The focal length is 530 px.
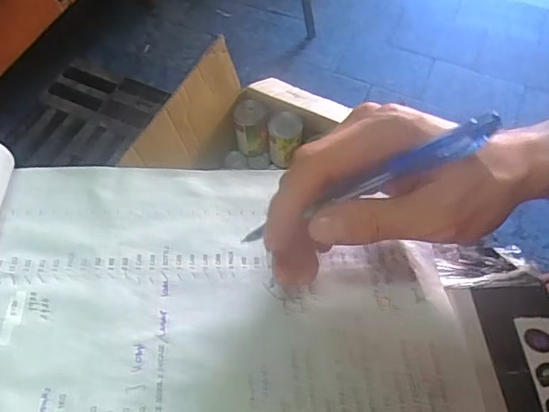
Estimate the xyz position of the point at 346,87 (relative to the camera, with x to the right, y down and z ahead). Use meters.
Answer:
(0.262, -0.431, 1.919)

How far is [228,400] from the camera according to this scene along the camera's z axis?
26.1cm

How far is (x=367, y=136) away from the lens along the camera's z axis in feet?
0.802

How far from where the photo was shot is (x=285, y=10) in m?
2.040

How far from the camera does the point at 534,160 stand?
10.95 inches

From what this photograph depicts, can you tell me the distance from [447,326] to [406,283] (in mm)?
31

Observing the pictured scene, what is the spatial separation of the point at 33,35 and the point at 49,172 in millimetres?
1465

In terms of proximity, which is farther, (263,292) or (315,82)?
(315,82)

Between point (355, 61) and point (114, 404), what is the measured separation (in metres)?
1.804

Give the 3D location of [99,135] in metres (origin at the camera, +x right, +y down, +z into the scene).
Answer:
(-0.516, -0.210, 1.559)

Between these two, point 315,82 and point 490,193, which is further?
point 315,82

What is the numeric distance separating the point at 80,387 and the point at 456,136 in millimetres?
210

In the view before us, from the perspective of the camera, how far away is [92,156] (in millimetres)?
1506

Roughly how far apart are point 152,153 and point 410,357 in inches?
29.99

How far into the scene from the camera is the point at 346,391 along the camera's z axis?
0.270 metres

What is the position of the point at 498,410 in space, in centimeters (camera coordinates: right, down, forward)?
(11.2, 10.2, 27.3)

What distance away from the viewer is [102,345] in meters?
0.269

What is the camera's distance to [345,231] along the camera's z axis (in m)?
0.250

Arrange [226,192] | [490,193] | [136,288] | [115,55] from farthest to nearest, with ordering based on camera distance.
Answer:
[115,55], [226,192], [136,288], [490,193]

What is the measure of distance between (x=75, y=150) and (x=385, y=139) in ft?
4.665

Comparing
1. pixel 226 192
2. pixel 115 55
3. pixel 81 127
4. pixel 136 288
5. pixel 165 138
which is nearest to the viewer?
pixel 136 288

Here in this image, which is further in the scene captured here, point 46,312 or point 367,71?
point 367,71

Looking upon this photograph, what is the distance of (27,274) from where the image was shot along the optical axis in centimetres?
28.8
